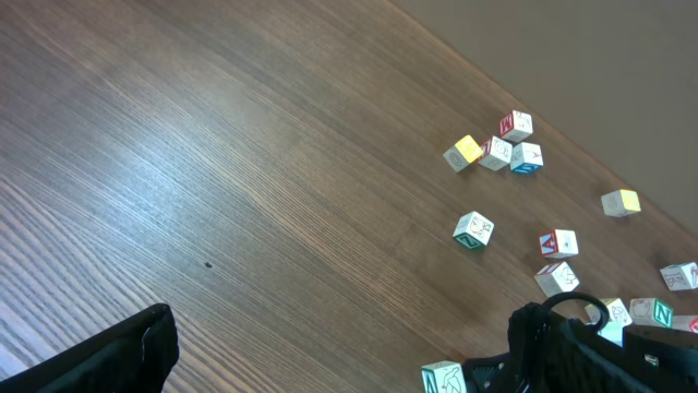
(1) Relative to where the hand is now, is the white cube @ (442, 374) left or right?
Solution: right
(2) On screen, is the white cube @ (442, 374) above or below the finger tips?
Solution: Below.
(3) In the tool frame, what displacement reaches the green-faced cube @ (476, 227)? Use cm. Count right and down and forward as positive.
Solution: (14.5, 13.7, 27.8)
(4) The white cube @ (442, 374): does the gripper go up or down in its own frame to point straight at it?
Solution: down
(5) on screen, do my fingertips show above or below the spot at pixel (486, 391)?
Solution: Above.
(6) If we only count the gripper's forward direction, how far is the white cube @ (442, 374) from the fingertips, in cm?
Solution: 15.7
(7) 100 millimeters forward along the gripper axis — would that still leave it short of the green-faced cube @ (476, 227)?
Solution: Yes.
